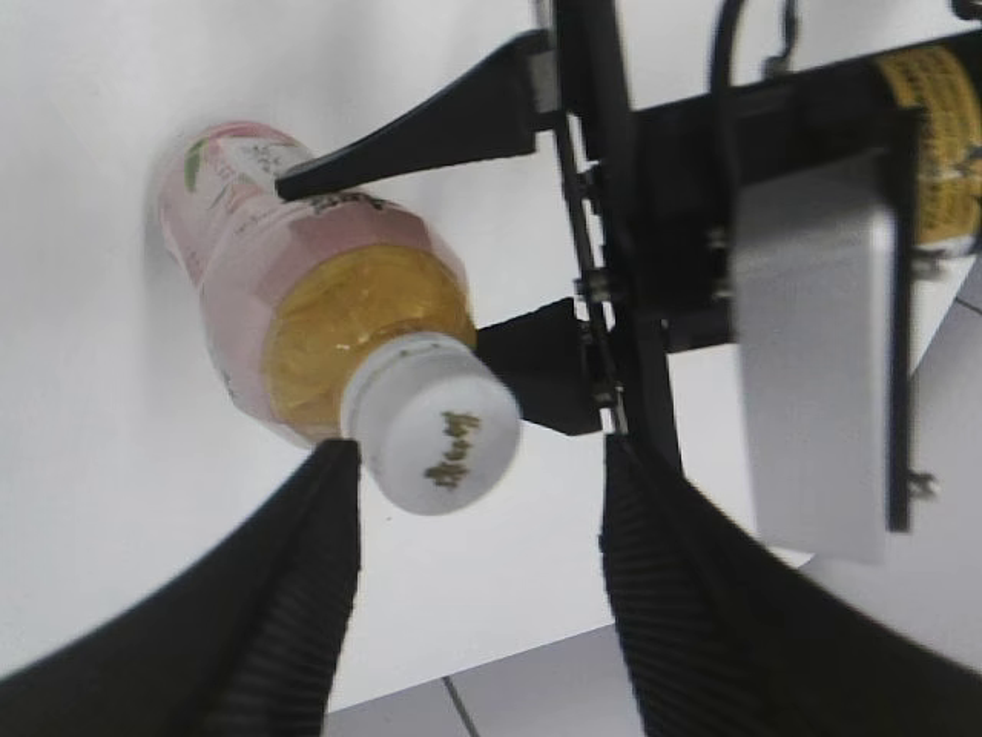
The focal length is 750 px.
Q1. how far forward must the claw go to be level with the cap
Answer in centimetres. Return JSON.
A1. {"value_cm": 2.5}

Q2. Figure out the distance from the fingertips to the bottle. Answer in centimetres. Return JSON.
A2. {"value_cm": 7.1}

